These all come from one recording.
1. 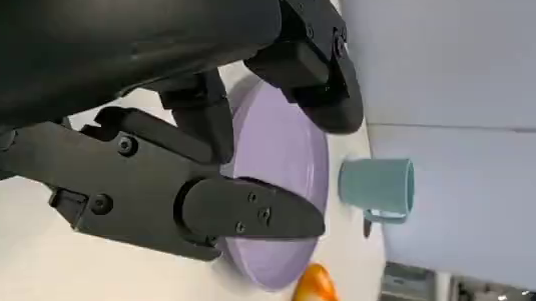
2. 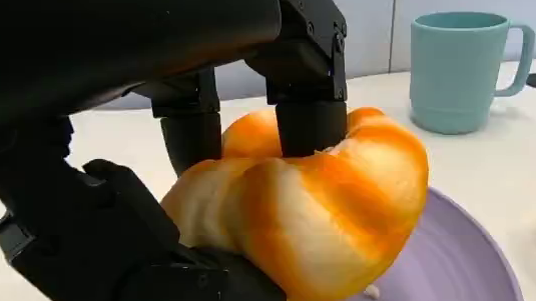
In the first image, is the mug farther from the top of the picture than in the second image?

yes

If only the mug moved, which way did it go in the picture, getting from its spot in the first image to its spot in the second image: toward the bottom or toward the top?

toward the top

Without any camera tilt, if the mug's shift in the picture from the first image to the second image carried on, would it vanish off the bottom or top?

top

